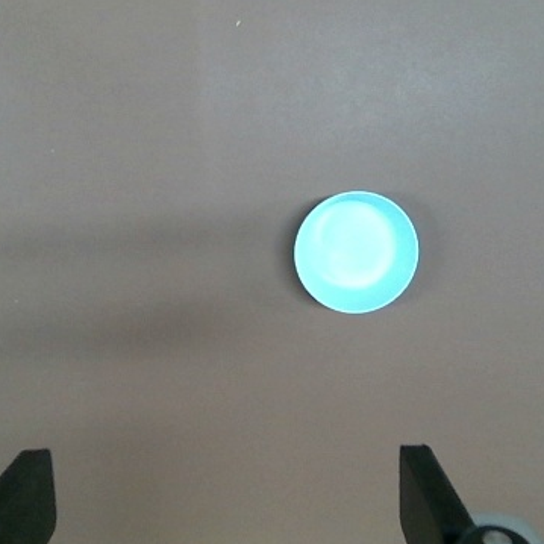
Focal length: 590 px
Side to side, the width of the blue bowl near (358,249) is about 125 millimetres.
